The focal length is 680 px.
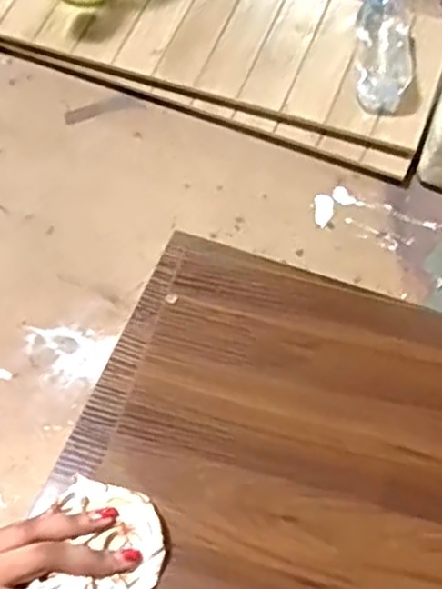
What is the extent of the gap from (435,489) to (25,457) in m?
0.31

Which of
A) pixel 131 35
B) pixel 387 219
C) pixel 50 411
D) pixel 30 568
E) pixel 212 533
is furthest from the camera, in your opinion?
pixel 131 35

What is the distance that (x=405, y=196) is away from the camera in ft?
2.24

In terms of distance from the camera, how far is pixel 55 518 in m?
0.43

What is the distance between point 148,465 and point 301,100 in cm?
40.1

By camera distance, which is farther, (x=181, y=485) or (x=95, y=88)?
(x=95, y=88)

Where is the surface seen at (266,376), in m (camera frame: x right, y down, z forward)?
(0.034, 0.063, 0.520)

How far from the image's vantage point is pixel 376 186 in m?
0.68

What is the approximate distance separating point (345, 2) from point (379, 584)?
0.59m

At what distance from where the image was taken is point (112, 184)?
673 mm

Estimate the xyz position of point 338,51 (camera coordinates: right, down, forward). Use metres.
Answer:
(0.118, -0.244, 0.725)

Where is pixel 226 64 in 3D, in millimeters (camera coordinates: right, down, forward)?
(5, -229, 713)

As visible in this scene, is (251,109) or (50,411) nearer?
(50,411)

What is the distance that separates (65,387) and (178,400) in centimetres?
10.9

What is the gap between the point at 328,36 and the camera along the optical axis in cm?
73.6

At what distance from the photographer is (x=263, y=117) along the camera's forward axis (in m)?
0.69

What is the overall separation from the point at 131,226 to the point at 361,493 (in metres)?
0.33

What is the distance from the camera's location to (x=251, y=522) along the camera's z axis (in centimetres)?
45.8

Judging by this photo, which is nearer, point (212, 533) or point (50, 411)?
point (212, 533)

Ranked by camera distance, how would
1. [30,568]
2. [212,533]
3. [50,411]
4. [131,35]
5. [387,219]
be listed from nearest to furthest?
[30,568] < [212,533] < [50,411] < [387,219] < [131,35]

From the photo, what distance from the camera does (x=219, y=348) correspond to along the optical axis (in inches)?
20.88

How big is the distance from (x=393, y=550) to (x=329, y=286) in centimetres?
21.7

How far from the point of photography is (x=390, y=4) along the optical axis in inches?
27.67
